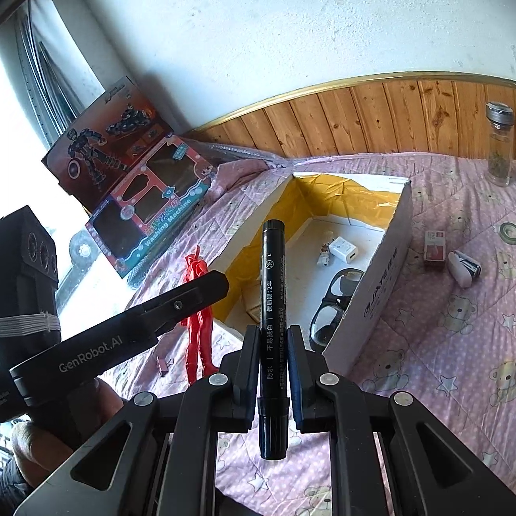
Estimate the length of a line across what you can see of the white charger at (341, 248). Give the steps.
Physical span ≈ 4.8 cm
Endpoints: (331, 241), (354, 257)
Apparent span = √((354 - 331)² + (257 - 241)²) = 28 px
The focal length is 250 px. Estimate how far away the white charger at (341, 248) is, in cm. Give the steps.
Distance = focal length · physical span / apparent span = 250 · 4.8 / 28 = 42.9 cm
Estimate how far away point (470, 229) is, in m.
0.327
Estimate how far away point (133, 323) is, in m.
0.089
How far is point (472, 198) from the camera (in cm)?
35.8
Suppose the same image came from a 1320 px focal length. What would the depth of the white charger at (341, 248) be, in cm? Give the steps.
Distance = focal length · physical span / apparent span = 1320 · 4.8 / 28 = 226.3 cm
